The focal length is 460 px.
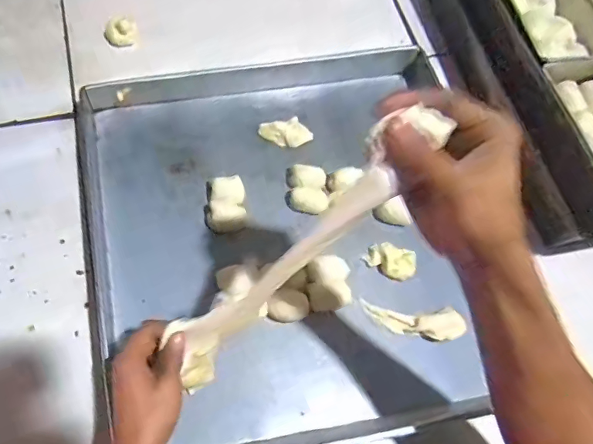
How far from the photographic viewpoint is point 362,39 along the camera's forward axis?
67.5 centimetres

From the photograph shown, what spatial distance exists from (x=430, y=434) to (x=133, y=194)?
0.432 metres

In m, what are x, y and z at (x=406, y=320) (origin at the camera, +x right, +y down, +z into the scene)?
(0.118, 0.112, 0.537)

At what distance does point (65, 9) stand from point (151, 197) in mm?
344

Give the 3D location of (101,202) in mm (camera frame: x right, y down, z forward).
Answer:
(-237, -24, 522)

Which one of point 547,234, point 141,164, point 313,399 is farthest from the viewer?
point 547,234

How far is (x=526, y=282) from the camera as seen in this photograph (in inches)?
12.30

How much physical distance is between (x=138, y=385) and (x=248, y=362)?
14.6 centimetres

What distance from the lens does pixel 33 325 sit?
460 millimetres

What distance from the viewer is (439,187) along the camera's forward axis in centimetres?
29.4

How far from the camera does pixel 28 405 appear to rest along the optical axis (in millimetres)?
433

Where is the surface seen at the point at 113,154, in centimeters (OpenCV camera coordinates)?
(-23.5, -8.7, 55.4)

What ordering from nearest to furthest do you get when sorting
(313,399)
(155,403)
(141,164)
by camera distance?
1. (155,403)
2. (313,399)
3. (141,164)

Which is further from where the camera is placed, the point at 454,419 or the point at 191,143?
the point at 191,143

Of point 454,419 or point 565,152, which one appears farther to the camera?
point 565,152

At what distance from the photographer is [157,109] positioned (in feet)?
1.938

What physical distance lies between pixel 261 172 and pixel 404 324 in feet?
0.821

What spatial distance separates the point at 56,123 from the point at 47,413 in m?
0.361

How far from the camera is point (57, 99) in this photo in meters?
0.575

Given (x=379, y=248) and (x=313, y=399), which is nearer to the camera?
(x=313, y=399)

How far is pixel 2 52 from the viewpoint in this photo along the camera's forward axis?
23.11 inches

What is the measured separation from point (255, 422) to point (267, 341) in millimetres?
84

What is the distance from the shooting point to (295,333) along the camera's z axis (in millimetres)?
506
